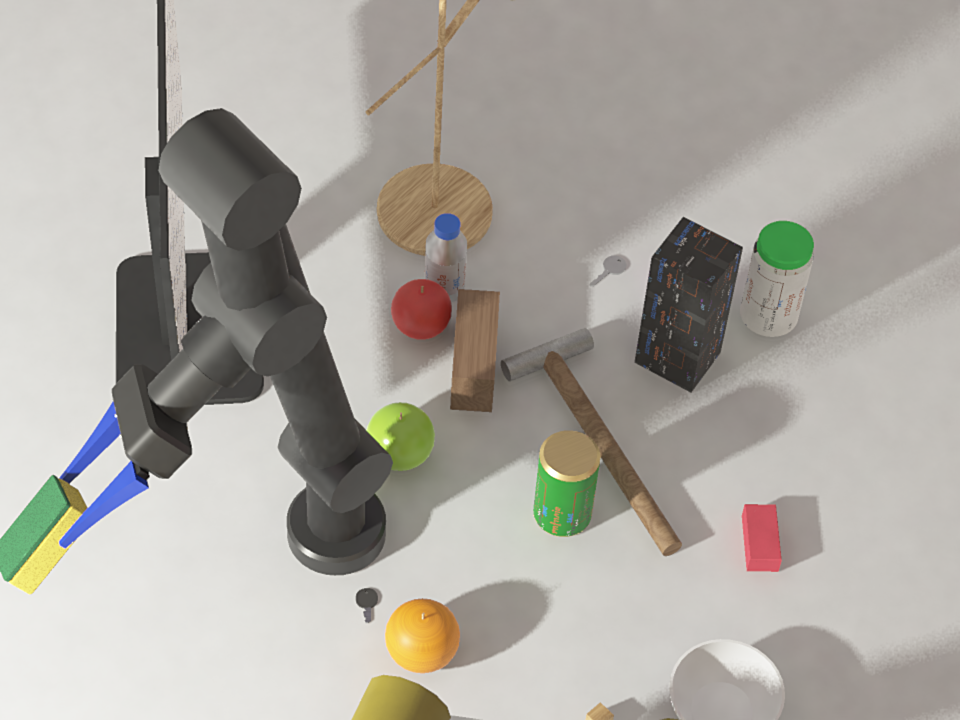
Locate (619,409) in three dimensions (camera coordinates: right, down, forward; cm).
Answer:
(16.2, 5.7, 266.5)

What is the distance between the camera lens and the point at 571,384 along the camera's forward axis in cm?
265.2

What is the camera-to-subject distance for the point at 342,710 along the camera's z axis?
2.422m

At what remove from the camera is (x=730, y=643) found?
2436mm

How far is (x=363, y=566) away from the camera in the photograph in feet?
8.258

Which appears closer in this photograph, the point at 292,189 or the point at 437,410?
the point at 292,189

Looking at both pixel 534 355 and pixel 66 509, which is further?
pixel 534 355

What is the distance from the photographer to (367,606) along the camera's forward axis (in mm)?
2494

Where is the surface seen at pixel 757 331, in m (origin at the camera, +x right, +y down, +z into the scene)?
(0.329, -0.034, 2.727)

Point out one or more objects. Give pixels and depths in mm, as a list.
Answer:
- can (566, 483): 2467 mm
- block (475, 350): 2626 mm

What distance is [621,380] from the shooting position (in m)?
2.689

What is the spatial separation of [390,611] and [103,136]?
77.0 centimetres

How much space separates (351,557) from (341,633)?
0.083 meters

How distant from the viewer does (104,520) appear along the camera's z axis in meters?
2.548

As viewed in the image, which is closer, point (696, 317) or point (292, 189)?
point (292, 189)

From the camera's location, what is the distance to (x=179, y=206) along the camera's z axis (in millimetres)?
2492

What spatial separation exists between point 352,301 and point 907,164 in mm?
734

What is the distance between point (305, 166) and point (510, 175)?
25.6 centimetres
